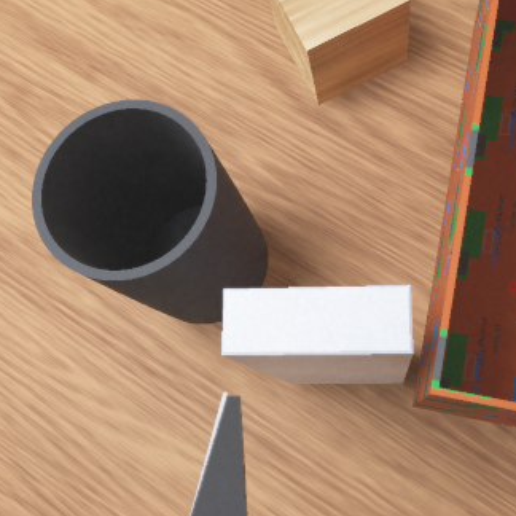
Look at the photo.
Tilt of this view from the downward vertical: 18°
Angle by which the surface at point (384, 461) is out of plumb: 90°
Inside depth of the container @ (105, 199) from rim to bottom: 0.098 m
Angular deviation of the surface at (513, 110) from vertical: 90°
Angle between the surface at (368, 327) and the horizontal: 0°
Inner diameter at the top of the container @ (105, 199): 0.056 m
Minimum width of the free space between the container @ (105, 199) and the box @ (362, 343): 0.026 m
